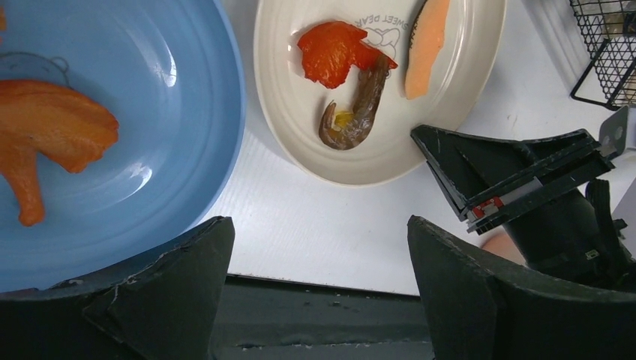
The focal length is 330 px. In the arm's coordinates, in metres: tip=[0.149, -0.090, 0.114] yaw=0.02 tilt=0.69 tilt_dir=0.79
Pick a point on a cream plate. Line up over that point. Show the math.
Cream plate: at (295, 97)
Spot straight below the gripper: (248, 160)
Offset right in the picture ~ 0.037 m
Offset up in the picture ~ 0.039 m
Picture right, in the arm's axes = (cos(yaw), sin(yaw)) = (cos(0.02), sin(0.02)) = (1.000, 0.020)
Picture up, in the arm's axes = (-sin(yaw), cos(yaw)) = (-0.020, 1.000)
Move = offset right * picture right + offset up * picture up = 0.037 * (1.000, 0.020) + 0.039 * (-0.020, 1.000) = (0.036, 0.040) m
New position = tip + move = (0.149, -0.090) + (0.036, 0.040) = (0.185, -0.050) m
Distance to move = sqrt(0.036**2 + 0.040**2) = 0.054 m
Lined up before moving (within 0.02 m)? 0.054 >= 0.02, so no
